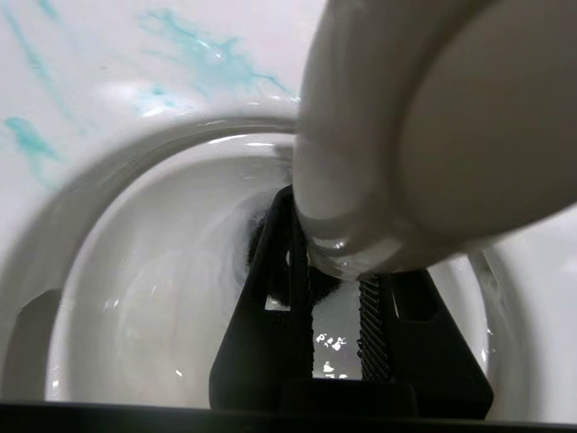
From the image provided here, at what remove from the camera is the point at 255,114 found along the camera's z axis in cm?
17.7

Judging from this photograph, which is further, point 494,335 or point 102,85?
point 494,335

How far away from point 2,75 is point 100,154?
0.175 feet

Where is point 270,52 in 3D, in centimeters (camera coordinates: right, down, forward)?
(-0.7, -7.0, 16.4)

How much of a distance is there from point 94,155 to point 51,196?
0.03 m

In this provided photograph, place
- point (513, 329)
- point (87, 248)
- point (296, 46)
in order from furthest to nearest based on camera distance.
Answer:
point (87, 248)
point (513, 329)
point (296, 46)

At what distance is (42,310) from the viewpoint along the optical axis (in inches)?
9.25

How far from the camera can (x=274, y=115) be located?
7.00 inches

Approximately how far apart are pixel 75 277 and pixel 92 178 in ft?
0.27

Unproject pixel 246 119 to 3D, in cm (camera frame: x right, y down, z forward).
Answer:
(-2.0, -4.6, 18.4)

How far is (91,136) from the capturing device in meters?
0.18

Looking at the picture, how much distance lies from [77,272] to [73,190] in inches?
2.88

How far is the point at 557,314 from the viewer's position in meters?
0.18

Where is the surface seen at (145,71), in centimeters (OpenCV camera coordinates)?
(-6.3, -6.4, 17.1)

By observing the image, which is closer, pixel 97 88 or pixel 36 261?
pixel 97 88

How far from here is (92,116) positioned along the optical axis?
0.18 metres

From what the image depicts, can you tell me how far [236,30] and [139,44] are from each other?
43mm

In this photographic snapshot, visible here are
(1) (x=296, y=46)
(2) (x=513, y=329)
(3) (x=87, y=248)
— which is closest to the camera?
(1) (x=296, y=46)

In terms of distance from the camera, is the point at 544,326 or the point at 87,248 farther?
the point at 87,248

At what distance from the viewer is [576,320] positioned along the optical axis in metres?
0.18

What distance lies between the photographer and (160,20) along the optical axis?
0.17 m

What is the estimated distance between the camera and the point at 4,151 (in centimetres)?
18.0
